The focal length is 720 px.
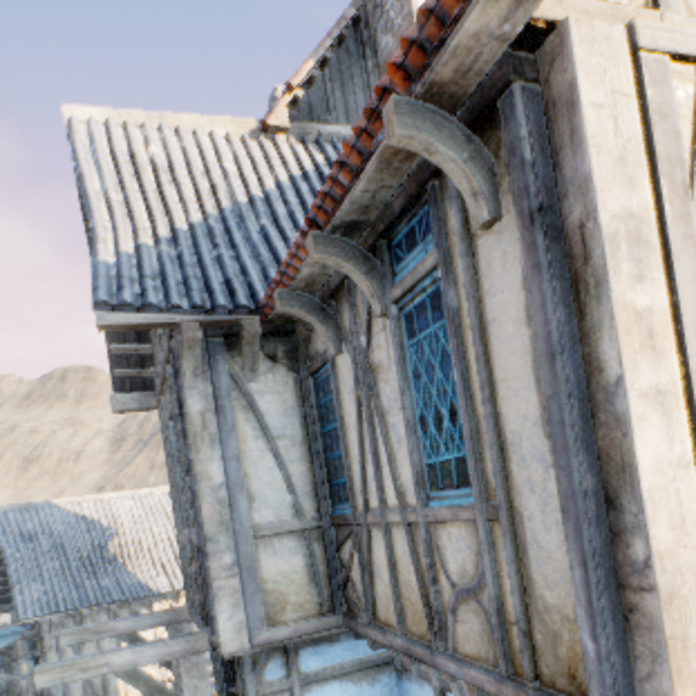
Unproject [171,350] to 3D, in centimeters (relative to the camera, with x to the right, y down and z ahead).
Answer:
(-161, 9, 716)

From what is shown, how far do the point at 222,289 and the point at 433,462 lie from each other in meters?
3.12

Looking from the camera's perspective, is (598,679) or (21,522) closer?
(598,679)

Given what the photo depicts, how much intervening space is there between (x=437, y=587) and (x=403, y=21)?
7432 mm

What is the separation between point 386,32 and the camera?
10.1m

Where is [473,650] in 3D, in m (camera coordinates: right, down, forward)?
(0.74, 1.81, 3.99)

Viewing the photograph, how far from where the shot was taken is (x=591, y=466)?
2.89 meters

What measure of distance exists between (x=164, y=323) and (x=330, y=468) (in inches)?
75.1

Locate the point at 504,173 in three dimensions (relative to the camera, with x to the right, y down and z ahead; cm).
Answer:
(74, -78, 340)

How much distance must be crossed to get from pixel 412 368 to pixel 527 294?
154cm

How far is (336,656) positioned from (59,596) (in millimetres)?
14780

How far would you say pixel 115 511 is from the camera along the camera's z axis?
22479mm

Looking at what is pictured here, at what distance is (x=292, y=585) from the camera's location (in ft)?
21.7

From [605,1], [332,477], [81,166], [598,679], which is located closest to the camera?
[598,679]

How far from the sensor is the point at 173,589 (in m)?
20.5

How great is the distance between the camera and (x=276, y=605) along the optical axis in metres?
6.54

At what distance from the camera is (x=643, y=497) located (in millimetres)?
2637

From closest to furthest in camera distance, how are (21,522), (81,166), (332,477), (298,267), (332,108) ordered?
(298,267)
(332,477)
(81,166)
(332,108)
(21,522)

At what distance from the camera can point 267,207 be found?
8.37 metres

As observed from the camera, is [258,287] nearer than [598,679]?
No

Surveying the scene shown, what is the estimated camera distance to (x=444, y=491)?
4263mm

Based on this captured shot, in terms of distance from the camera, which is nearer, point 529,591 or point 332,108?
point 529,591

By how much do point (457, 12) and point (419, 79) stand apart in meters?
0.56
